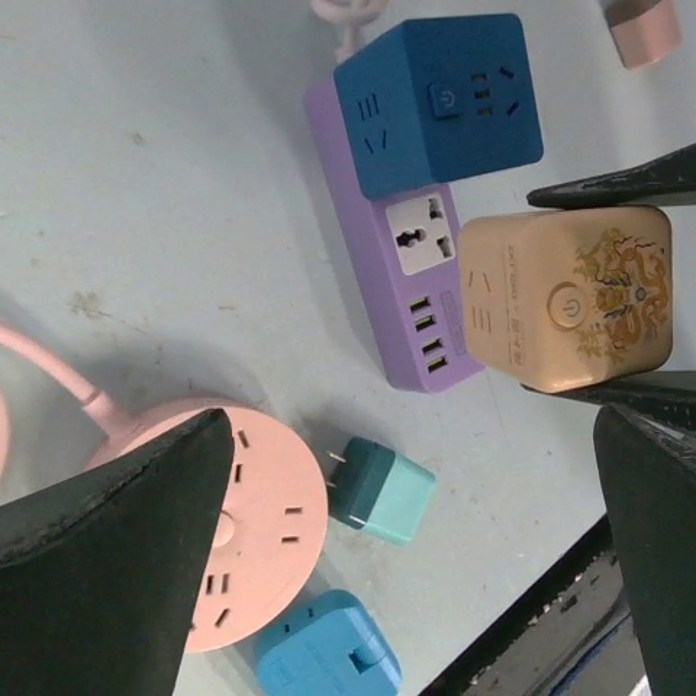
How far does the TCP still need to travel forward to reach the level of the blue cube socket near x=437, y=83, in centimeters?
14.0
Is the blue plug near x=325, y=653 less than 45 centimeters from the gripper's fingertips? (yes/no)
Yes.
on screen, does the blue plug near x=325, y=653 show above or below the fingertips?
Below.
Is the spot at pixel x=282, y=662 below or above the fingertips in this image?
Below.
